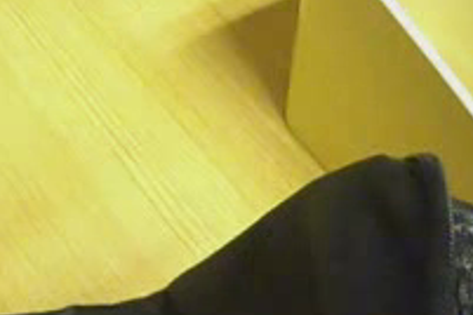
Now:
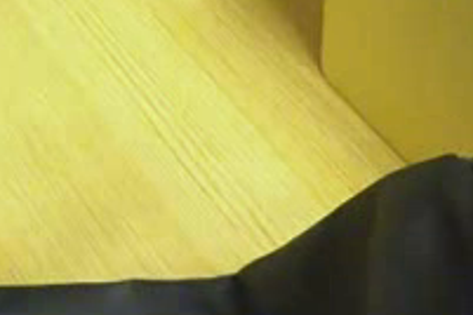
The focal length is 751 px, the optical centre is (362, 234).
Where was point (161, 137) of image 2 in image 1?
[137, 184]
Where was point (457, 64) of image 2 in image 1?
[414, 129]
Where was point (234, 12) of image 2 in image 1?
[203, 62]
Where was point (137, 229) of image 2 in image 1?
[119, 273]
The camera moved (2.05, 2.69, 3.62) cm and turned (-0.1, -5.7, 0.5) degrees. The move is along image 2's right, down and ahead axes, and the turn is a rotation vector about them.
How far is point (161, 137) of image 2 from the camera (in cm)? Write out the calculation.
Same point in image 1: (137, 184)
Lens distortion: too large to triangulate
Depth: about 38.6 cm
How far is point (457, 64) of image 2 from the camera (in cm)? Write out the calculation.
Same point in image 1: (414, 129)
Lens distortion: too large to triangulate
Depth: about 30.0 cm
